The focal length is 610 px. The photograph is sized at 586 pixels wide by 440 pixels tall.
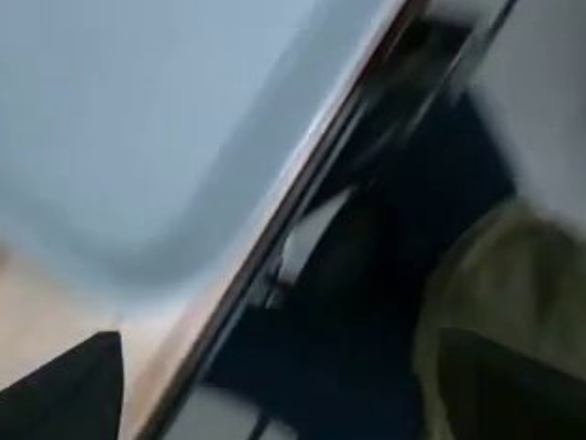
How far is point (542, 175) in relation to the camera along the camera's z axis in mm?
2463

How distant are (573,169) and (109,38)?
2.734 m

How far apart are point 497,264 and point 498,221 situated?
70mm

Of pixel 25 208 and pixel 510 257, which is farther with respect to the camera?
pixel 510 257

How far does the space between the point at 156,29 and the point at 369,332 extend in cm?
61.1

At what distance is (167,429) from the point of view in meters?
0.333

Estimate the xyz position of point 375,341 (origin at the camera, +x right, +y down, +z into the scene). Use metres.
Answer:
(0.103, 0.157, 0.790)

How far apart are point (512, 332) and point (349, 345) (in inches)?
7.64

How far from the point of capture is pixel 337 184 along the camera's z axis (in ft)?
1.282

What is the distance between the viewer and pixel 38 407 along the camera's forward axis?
0.070 m

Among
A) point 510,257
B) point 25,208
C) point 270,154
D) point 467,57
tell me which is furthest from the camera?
point 510,257

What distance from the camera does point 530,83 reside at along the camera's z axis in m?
2.171

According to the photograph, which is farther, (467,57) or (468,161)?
(468,161)

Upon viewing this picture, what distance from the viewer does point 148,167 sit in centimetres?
27.5

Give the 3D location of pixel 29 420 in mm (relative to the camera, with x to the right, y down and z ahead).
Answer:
(-31, 23, 67)

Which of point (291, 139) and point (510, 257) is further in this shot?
point (510, 257)

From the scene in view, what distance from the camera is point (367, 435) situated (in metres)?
0.729

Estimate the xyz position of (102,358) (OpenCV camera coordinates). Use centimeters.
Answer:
(-2.9, 2.1, 8.8)

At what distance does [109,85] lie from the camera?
248 mm

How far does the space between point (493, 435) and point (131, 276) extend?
0.220 meters

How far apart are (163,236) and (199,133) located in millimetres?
53

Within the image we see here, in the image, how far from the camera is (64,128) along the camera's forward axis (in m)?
0.237

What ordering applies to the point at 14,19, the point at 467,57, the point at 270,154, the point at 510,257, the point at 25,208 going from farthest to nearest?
the point at 510,257
the point at 467,57
the point at 270,154
the point at 25,208
the point at 14,19
